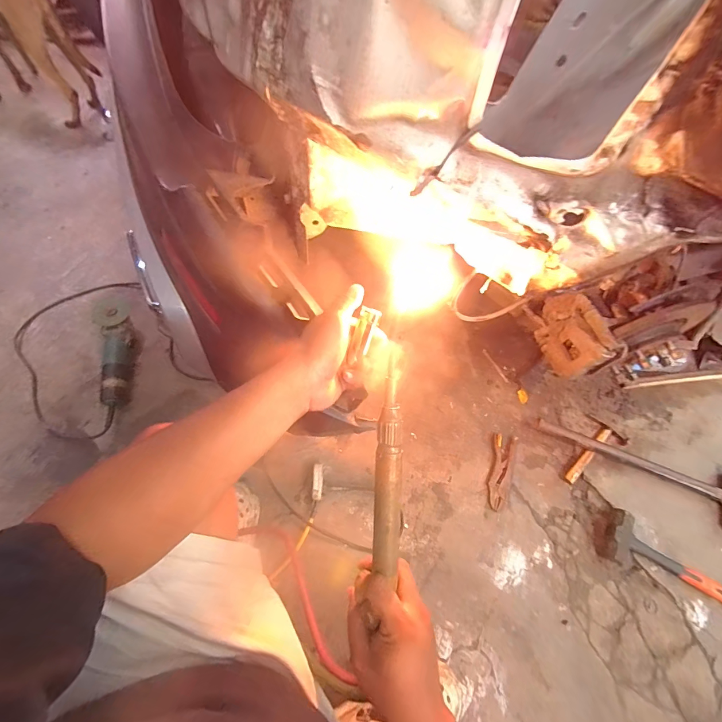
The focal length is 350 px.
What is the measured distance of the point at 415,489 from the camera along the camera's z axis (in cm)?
88.7

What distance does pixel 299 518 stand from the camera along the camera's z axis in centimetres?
81.5

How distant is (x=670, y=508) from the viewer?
95.3 cm

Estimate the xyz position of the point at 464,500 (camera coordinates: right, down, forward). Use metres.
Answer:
(0.262, 0.354, 0.896)

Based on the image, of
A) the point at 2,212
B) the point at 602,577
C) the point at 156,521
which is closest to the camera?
the point at 156,521

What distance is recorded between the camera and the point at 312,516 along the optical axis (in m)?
0.821

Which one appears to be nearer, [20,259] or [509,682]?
[509,682]

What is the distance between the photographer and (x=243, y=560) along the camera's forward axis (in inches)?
17.87

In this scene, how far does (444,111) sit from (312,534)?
0.806m

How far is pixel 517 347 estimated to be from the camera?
1.117 meters

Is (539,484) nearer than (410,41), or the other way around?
(410,41)

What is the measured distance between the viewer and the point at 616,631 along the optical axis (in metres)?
0.831

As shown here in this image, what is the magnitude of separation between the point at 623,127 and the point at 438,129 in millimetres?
141

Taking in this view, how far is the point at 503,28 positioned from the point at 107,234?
1279 millimetres

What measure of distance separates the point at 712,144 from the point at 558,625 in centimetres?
96.7

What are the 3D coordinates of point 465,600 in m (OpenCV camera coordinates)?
(0.238, 0.543, 0.805)

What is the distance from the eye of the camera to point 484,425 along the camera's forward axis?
0.996 m

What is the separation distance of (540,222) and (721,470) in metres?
1.134

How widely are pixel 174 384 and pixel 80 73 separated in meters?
1.362

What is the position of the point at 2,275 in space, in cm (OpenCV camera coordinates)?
(-95.4, -22.8, 94.3)

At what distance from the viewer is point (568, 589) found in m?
0.856

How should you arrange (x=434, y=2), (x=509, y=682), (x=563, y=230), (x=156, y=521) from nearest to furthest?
(x=434, y=2) < (x=156, y=521) < (x=563, y=230) < (x=509, y=682)

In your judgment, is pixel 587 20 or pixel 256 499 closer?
pixel 587 20
